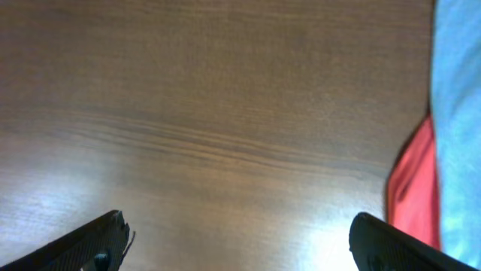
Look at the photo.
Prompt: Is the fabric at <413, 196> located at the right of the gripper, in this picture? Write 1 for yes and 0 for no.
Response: 1

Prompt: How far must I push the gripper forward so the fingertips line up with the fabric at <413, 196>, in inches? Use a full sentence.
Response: The fingertips would draw level with the fabric at <413, 196> after a forward move of 5.9 in.

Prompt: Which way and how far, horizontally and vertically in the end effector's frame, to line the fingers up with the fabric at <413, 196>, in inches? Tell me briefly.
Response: Shift 7.8 in to the right and 4.1 in down.

